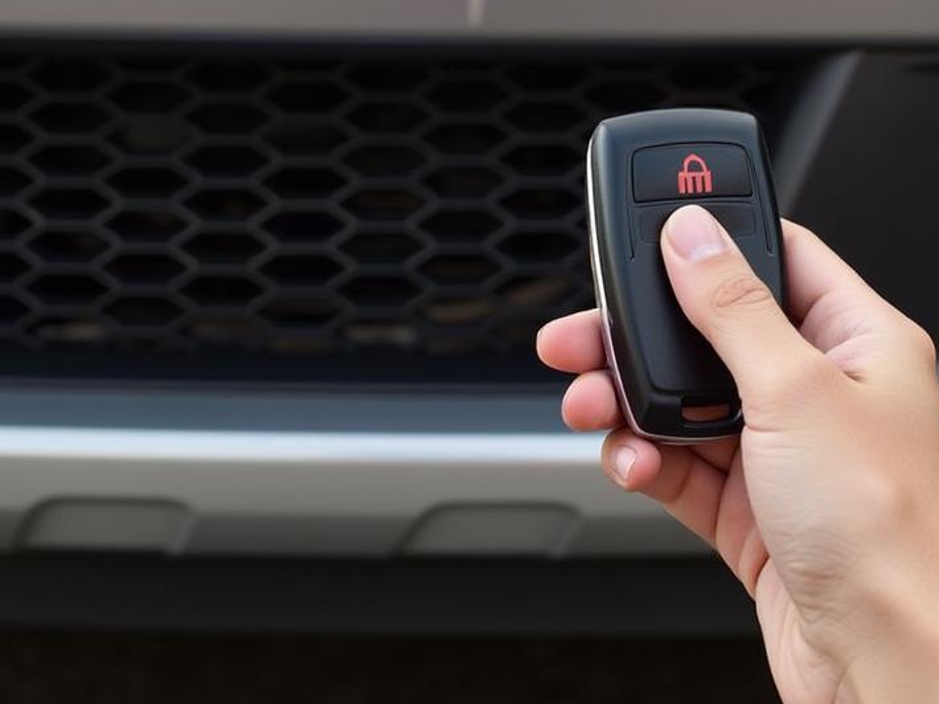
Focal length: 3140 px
Which lies at a shorter distance from the camera: the spot at (404, 357) or the black key fob?
the black key fob
Give me the range from the camera to the red lock button.
27.6 inches
Measure the straight-line distance from the red lock button at (691, 174) to the spot at (151, 465).
8.6 inches
depth from camera for the spot at (299, 233)
35.5 inches
